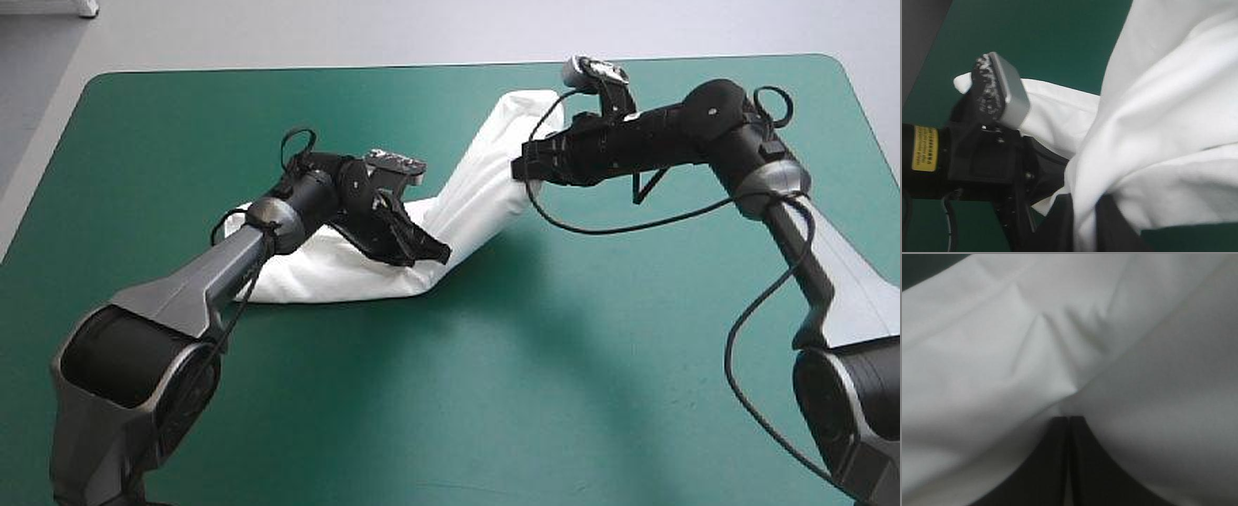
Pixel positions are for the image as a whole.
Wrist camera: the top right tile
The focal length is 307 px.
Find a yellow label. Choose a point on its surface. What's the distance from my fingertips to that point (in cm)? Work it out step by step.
Where the fingertips would meet: pixel (1082, 216), depth ≈ 12.2 cm
Yellow label: pixel (926, 148), depth ≈ 22.1 cm
Ahead = object depth − fingertip depth = 22.1 − 12.2 = 9.9 cm
Right of the fingertips ≈ -11.0 cm
Down from the fingertips ≈ -2.2 cm
Total distance = √(ahead² + right² + down²) = √(9.9² + (-11.0)² + (-2.2)²) = 15.0 cm
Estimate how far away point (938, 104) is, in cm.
60.2
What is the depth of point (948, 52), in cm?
63.6
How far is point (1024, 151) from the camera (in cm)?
25.4
